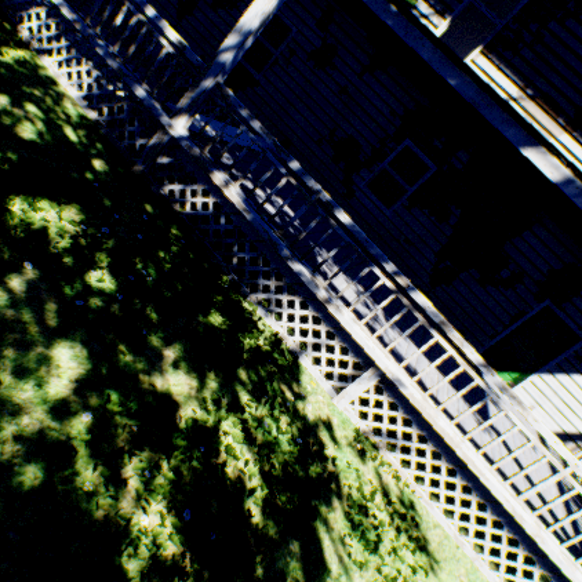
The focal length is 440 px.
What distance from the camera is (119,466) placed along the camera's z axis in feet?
12.0

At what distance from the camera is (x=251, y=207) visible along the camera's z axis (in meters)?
6.79

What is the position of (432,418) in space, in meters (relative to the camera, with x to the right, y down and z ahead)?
(1.96, 1.75, 6.24)

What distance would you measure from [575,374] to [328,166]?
757cm

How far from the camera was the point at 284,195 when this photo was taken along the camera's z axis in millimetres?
9167

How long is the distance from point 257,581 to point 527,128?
18.3 ft

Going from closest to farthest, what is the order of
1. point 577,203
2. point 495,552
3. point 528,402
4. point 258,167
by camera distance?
1. point 577,203
2. point 495,552
3. point 258,167
4. point 528,402

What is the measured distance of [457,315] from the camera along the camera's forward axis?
10772mm

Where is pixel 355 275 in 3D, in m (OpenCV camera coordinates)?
(1.27, -0.34, 8.75)

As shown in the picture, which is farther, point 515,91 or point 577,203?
point 515,91

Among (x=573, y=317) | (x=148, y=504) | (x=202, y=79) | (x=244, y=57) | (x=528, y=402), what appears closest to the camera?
(x=148, y=504)

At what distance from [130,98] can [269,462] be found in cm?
640

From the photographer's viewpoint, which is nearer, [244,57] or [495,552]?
[495,552]

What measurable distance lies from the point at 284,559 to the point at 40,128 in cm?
627

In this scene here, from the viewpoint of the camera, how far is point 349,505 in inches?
211

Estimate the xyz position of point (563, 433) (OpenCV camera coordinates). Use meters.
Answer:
(6.32, 3.28, 10.43)

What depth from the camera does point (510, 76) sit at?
947cm

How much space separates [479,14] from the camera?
9.76m

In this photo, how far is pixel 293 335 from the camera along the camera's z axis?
291 inches

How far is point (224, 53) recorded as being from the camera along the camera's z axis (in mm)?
6441

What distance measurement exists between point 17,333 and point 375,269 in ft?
14.4

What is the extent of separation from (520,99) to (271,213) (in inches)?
251

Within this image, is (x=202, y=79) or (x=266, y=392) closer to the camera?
(x=266, y=392)
